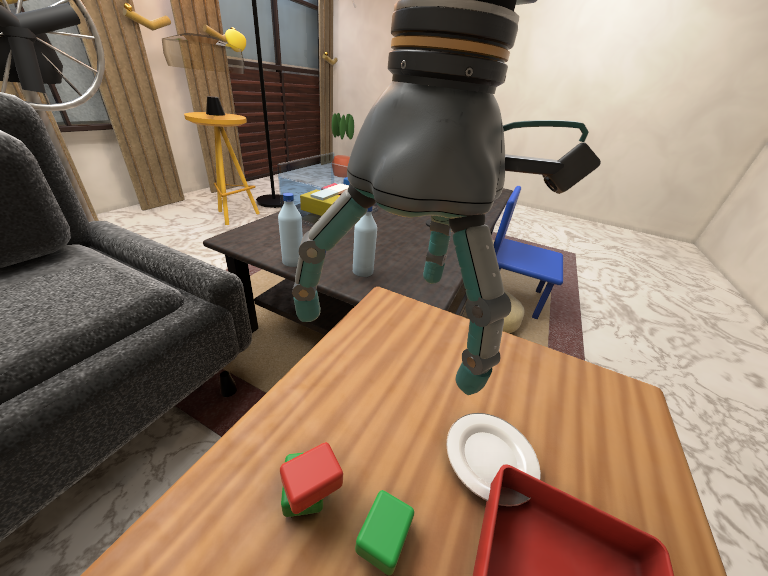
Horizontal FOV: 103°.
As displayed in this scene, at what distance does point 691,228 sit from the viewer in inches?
138.35

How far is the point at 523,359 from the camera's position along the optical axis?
0.528 m

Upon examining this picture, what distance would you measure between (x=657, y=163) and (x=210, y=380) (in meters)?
4.642

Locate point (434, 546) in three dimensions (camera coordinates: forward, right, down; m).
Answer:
(0.300, 0.049, 0.252)

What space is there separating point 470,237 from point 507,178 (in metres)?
4.505

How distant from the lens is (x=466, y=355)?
0.184m

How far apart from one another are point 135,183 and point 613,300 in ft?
13.371

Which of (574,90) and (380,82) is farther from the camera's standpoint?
(380,82)

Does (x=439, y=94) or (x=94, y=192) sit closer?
(x=439, y=94)

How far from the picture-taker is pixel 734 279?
276.2 cm

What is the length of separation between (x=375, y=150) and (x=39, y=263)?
61.35 inches

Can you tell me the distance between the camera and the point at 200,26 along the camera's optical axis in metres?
2.774

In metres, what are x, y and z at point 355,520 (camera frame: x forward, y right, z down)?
(0.312, -0.029, 0.235)

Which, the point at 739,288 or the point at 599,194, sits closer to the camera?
the point at 739,288

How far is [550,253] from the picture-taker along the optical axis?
2.115 meters

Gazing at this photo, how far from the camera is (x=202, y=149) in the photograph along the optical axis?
3156 millimetres

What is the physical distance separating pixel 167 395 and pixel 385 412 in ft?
3.095

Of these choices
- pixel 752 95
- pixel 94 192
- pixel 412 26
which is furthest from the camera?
pixel 752 95

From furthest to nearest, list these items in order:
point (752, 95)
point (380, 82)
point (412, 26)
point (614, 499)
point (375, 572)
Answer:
1. point (380, 82)
2. point (752, 95)
3. point (614, 499)
4. point (375, 572)
5. point (412, 26)

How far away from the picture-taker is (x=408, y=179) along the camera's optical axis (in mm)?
146

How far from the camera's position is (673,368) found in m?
1.773

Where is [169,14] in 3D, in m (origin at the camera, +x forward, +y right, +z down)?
(2.706, -1.883, -2.401)

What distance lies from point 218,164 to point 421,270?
91.58 inches
